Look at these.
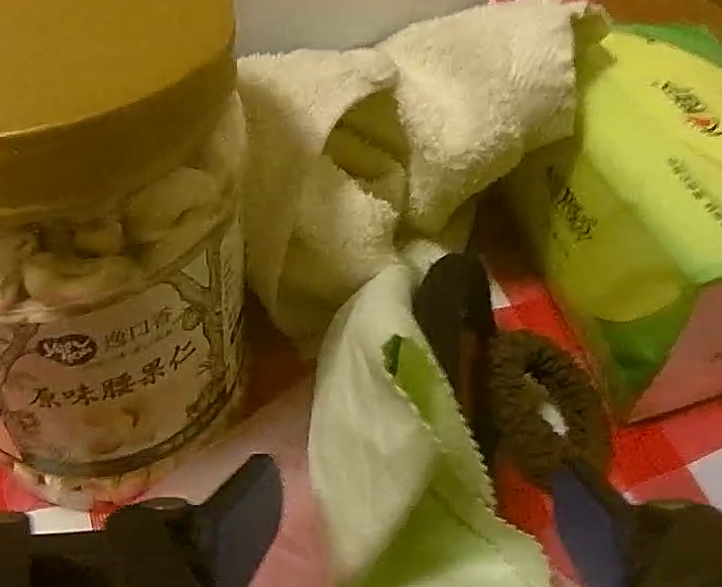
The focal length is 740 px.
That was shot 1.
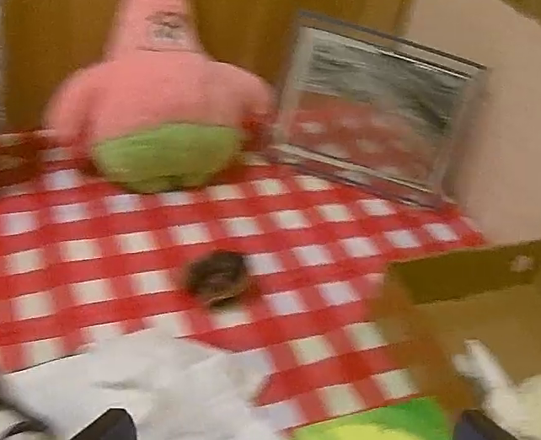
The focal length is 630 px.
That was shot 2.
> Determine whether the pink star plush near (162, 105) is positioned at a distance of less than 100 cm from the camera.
yes
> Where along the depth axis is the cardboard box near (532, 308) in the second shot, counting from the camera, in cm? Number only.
61.2
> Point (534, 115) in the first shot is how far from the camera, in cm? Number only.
21.4
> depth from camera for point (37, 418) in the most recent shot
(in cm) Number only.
41.8
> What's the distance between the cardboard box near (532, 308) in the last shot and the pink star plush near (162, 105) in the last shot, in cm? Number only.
42.9
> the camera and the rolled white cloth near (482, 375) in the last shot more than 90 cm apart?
no
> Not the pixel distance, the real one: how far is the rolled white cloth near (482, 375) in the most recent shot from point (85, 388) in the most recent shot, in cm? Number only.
29.8
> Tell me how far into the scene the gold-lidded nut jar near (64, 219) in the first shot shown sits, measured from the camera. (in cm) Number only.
13.9
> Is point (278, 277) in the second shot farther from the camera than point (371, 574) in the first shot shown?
yes
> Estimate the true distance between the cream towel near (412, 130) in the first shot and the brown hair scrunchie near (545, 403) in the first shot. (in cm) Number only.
9.4
